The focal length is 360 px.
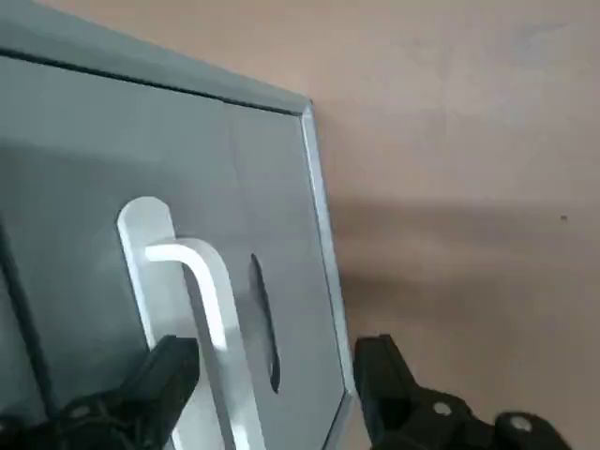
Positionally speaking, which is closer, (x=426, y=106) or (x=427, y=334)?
(x=426, y=106)

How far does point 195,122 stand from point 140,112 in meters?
0.041

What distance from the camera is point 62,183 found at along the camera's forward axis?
0.125 metres

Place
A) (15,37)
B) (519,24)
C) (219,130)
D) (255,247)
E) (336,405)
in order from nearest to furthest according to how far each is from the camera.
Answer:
(15,37)
(219,130)
(255,247)
(519,24)
(336,405)

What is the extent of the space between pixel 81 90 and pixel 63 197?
0.042 meters

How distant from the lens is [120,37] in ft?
0.489

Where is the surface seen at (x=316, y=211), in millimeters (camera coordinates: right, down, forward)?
(14, -18, 380)

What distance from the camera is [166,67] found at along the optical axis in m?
0.174

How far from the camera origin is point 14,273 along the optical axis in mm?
109

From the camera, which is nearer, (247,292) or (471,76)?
(247,292)

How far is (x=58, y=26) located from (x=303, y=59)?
27.7 cm

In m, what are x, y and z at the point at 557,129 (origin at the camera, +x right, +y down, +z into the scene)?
(0.219, -0.085, 0.309)

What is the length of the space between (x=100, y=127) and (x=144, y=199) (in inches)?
1.30

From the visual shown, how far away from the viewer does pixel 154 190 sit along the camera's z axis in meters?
0.166

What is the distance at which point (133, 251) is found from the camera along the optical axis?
14.7 centimetres

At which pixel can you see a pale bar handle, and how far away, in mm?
[212, 309], 150 mm

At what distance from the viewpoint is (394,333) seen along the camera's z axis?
399 mm

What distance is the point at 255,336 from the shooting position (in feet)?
0.793
